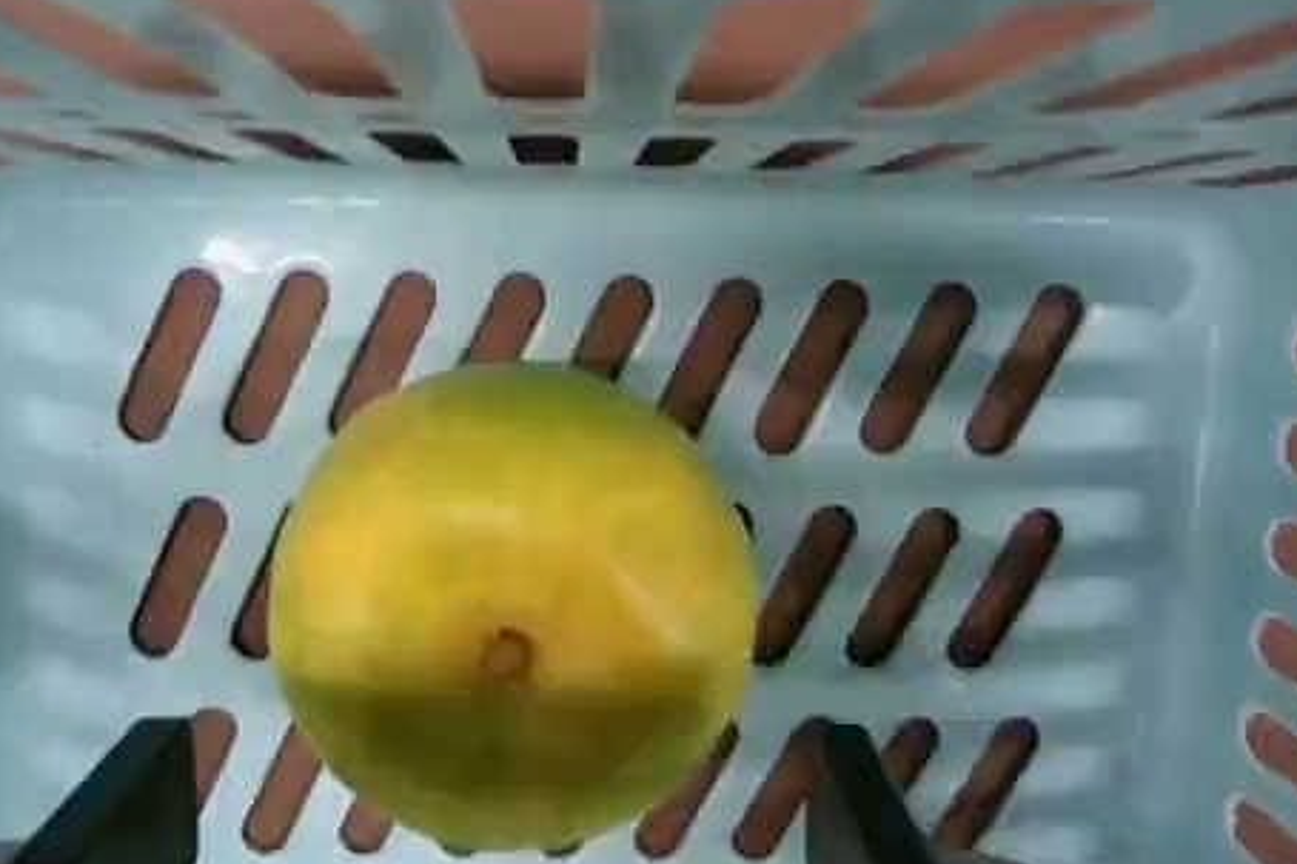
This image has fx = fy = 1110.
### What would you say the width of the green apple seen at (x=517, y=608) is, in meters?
Around 0.079 m

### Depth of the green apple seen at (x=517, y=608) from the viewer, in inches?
Around 6.6 in

